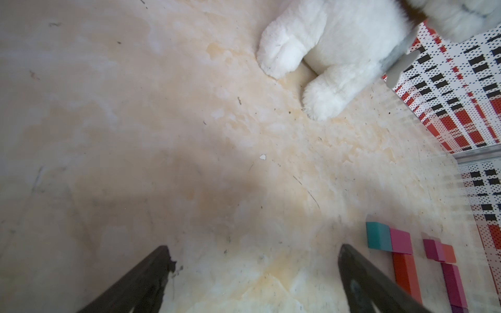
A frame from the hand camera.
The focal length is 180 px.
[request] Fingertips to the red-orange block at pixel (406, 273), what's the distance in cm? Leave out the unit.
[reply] 26.3
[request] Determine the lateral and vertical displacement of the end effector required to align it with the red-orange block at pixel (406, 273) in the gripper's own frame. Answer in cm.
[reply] 20.3 right / 14.8 down
